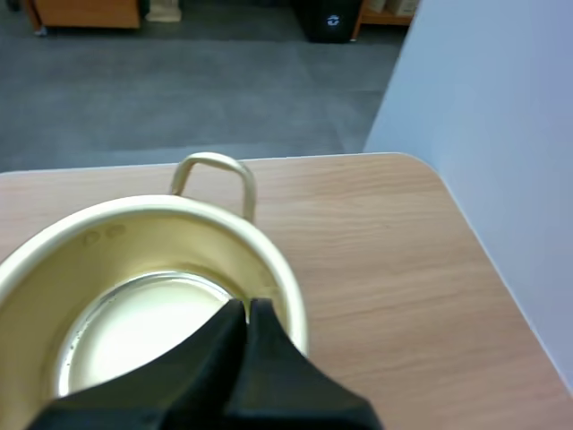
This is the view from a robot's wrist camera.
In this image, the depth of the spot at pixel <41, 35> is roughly 1.68 m.
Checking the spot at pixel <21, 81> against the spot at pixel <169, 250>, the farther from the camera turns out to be the spot at pixel <21, 81>.
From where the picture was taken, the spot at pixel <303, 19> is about 2.17 m away.
